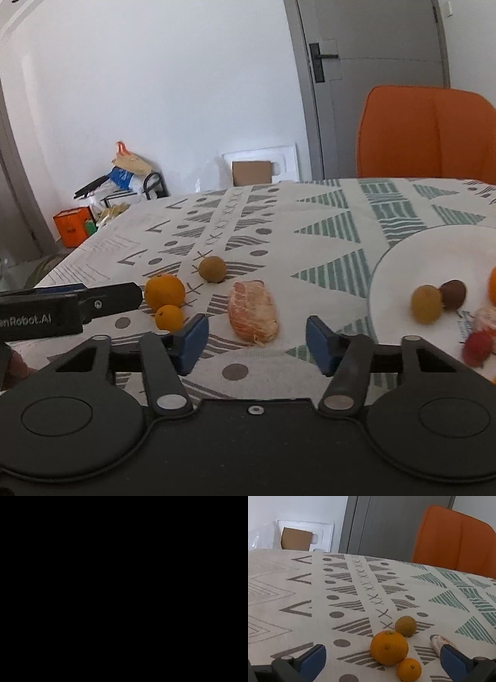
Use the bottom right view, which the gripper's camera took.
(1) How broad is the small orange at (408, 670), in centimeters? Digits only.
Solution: 3
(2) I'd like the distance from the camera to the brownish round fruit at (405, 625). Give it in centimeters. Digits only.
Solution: 25
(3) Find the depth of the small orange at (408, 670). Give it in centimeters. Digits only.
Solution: 19
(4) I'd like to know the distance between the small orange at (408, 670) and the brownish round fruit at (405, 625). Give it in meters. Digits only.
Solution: 0.07
